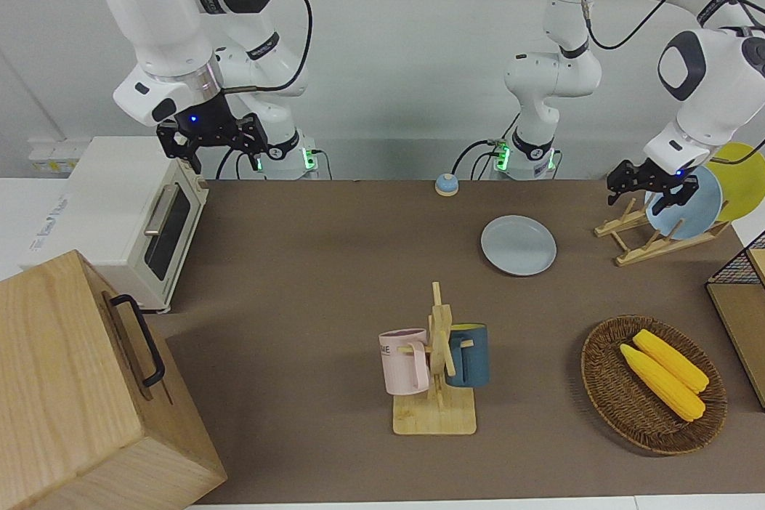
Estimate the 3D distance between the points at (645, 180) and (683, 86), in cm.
18.3
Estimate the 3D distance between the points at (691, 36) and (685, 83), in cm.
7.0
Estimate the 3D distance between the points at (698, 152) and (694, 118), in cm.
5.3
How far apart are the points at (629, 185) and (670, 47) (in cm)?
24.0
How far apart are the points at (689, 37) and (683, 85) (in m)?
0.071
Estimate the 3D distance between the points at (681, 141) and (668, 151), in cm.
2.8
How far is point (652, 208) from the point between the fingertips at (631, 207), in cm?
4.3
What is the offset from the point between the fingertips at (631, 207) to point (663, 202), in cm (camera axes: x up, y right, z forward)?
0.6, 4.6, -3.4
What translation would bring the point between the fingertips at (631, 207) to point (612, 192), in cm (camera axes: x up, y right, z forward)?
2.5, -5.3, -3.2
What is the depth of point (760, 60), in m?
0.600
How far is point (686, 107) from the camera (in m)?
0.701
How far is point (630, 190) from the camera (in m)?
0.844
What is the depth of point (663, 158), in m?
0.709
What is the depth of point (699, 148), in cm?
70.5
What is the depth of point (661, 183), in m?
0.822
